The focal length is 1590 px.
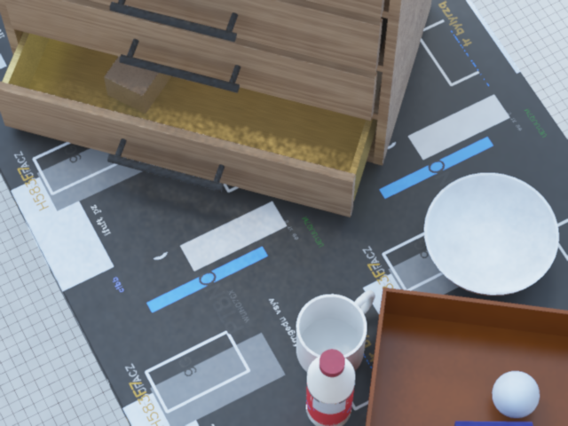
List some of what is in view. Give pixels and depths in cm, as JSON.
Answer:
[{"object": "ball", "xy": [516, 394], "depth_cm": 190.4}, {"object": "bottle", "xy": [330, 389], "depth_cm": 183.2}]

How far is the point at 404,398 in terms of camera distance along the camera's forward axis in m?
1.960

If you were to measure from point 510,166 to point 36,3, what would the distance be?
2.139 ft

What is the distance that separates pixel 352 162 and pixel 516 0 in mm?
1096

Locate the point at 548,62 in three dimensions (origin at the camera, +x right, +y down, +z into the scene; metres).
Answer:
(0.487, -0.277, 2.920)

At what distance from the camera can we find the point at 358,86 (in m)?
1.916

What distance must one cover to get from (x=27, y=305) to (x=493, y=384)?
3.360 feet

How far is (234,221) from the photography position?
2069 millimetres

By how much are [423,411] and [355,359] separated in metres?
0.107

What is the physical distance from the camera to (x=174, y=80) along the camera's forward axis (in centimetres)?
214.3

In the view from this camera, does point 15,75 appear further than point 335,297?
Yes

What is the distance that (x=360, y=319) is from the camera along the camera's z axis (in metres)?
1.943

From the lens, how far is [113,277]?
2035 mm

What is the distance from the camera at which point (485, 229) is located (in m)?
2.058

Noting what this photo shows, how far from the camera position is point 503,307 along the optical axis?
194.0cm

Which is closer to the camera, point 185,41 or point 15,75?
point 185,41

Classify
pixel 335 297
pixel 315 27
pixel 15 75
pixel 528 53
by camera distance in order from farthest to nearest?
pixel 528 53 → pixel 15 75 → pixel 335 297 → pixel 315 27

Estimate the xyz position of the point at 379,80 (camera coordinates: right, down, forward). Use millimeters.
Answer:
(119, -165, 1974)
